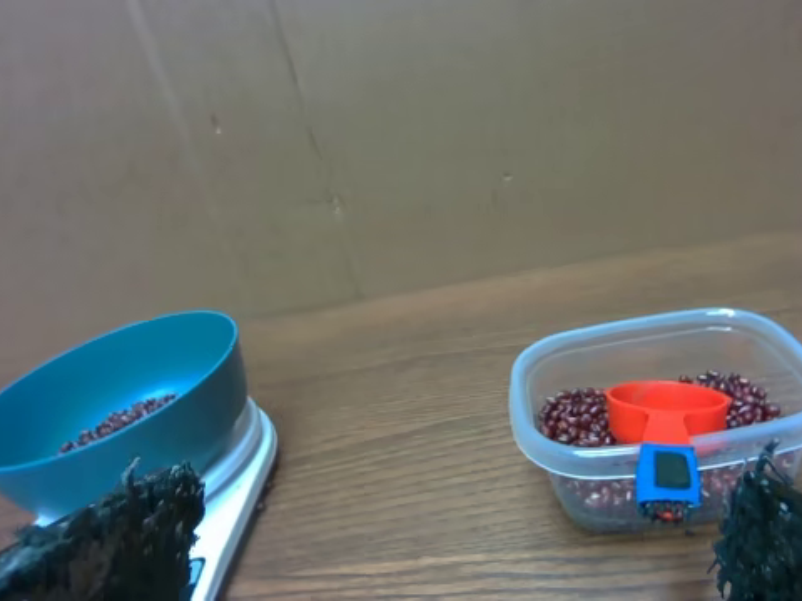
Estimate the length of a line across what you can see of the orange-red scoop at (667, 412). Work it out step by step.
Real size ~ 5.9 cm
Edges: (608, 411), (725, 414)
Size in pixels = sqrt((725 - 608)**2 + (414 - 411)**2) = 117 px
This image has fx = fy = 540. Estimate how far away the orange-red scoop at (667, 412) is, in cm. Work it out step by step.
Depth = focal length * real size / size in pixels = 540 * 5.9 / 117 = 27.2 cm
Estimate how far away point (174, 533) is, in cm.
8.6
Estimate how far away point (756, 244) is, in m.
0.57
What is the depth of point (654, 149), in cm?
56.6
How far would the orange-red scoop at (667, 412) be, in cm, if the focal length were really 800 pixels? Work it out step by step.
Depth = focal length * real size / size in pixels = 800 * 5.9 / 117 = 40.3 cm
